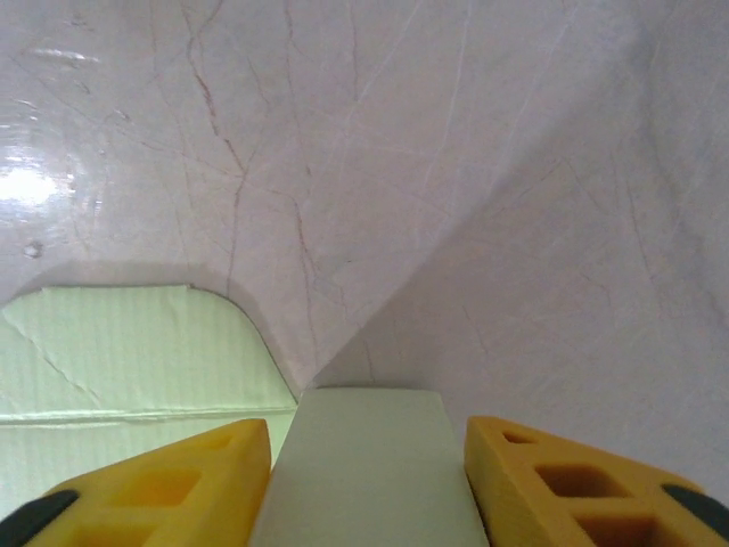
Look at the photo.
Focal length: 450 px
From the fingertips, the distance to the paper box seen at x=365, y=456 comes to 0.1 in.
